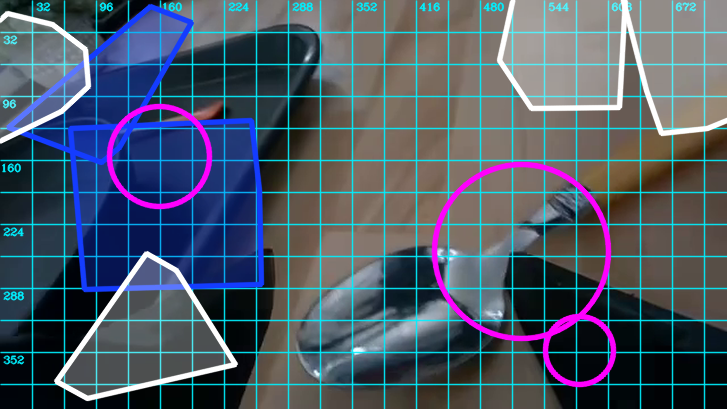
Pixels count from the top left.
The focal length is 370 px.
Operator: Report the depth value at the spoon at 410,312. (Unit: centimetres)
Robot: 11.4 centimetres
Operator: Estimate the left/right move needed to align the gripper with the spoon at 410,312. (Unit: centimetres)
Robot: 0.4 centimetres right
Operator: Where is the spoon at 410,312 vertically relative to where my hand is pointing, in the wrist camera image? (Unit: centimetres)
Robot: 1.4 centimetres down
